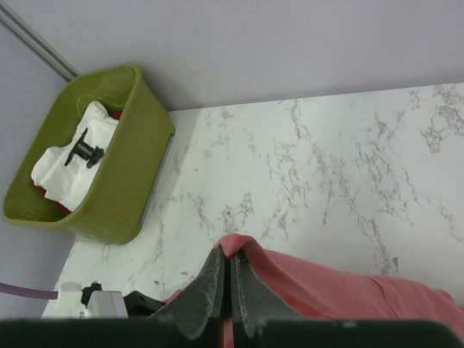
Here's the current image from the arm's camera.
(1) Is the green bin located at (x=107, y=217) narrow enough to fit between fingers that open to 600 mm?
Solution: yes
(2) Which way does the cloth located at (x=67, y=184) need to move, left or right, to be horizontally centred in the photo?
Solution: right
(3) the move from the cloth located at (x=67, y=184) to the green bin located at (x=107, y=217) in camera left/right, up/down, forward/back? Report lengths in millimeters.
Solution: right: 149 mm, down: 73 mm, back: 143 mm
